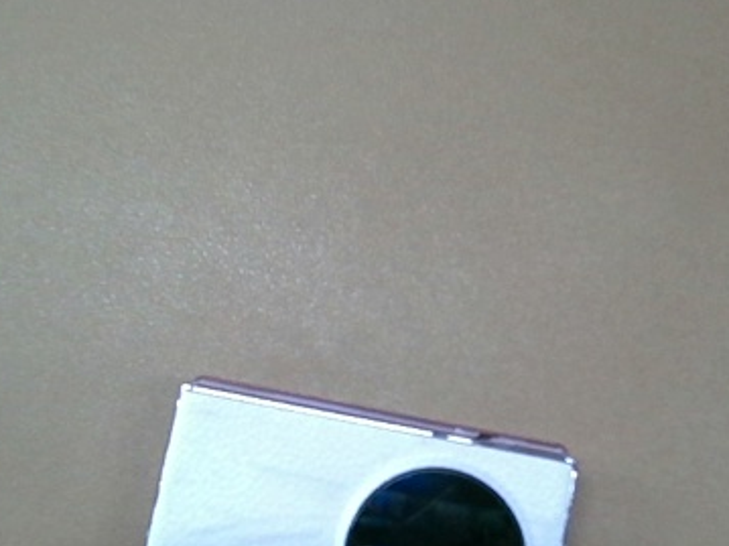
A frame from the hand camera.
(1) depth of the point at (634, 230)
Reply in plain English.
Solution: Close to 16.5 cm.
(2) Can you measure the point at (61, 449) to the point at (677, 173)? Reply in plain English.
Solution: Roughly 14.1 cm.
(3) Please report the distance between the lens and the point at (273, 9). Reply in plain English.
Solution: Depth: 18.1 cm.
(4) What distance is there between the point at (273, 9) and the point at (612, 234)? Reply in plain English.
Solution: They're about 9.0 cm apart.
